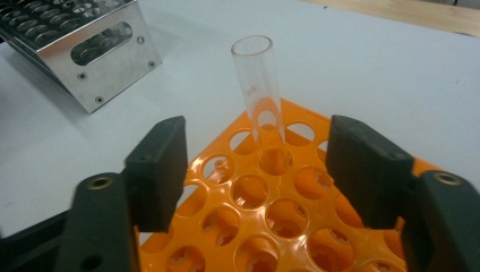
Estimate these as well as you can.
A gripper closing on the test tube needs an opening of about 1.4 centimetres.
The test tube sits 9.1 centimetres from the camera.
